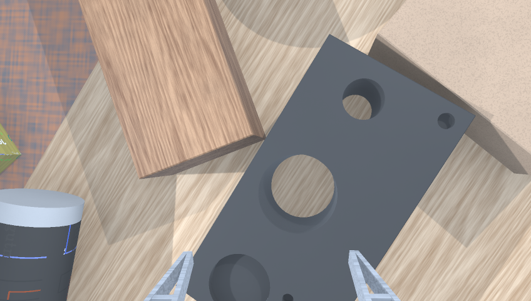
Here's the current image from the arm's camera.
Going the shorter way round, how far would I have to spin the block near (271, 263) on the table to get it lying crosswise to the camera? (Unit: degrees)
58 deg
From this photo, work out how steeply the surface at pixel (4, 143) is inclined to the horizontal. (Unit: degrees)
90 deg
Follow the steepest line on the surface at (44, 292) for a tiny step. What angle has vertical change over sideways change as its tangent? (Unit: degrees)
65 deg
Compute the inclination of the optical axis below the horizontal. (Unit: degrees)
81 deg
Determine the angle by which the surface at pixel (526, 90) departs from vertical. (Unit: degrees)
90 deg
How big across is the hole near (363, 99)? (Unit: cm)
2.7 centimetres
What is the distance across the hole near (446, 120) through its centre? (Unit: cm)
1.0 centimetres
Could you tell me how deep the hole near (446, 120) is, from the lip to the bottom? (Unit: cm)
0.4 centimetres
